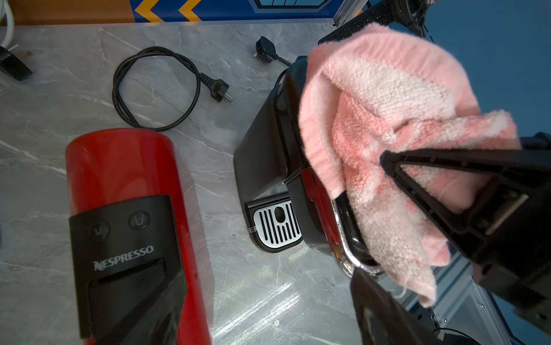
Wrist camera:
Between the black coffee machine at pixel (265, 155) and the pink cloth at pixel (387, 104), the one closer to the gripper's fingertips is the pink cloth.
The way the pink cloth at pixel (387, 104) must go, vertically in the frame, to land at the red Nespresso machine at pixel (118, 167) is down.
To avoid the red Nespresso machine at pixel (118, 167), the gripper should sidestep right.
